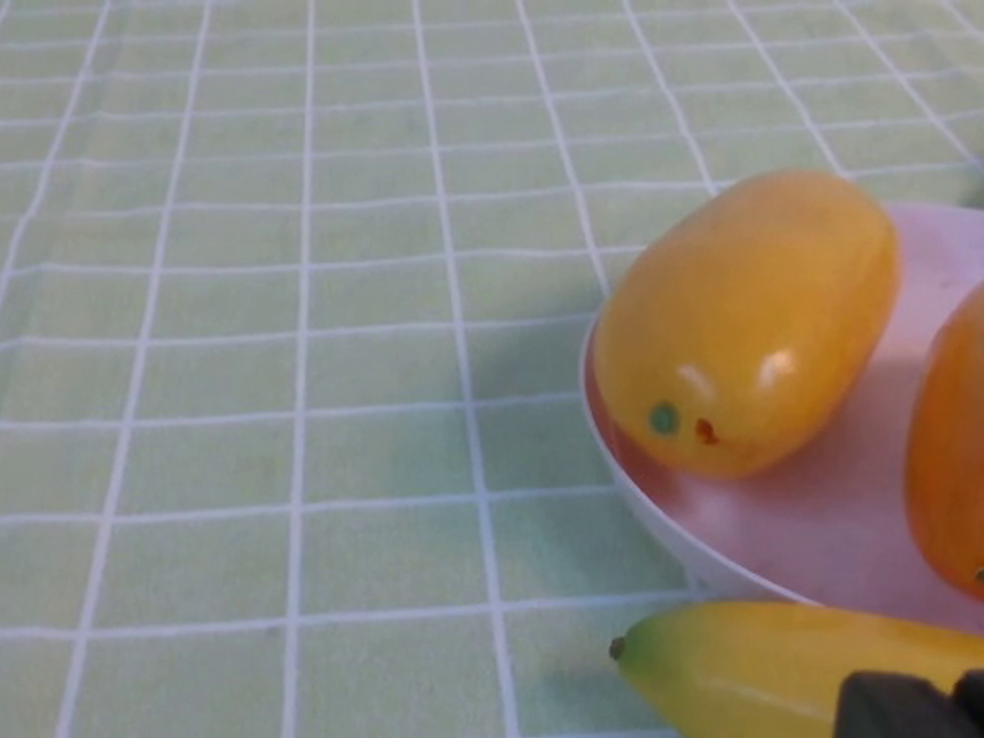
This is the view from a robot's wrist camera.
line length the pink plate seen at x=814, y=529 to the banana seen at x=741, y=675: 7.8 cm
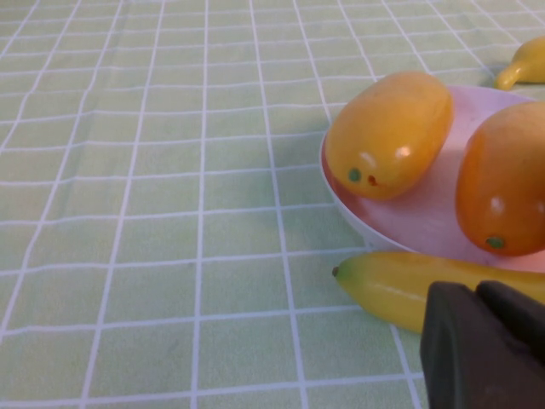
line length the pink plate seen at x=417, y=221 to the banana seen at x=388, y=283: 7.8 cm
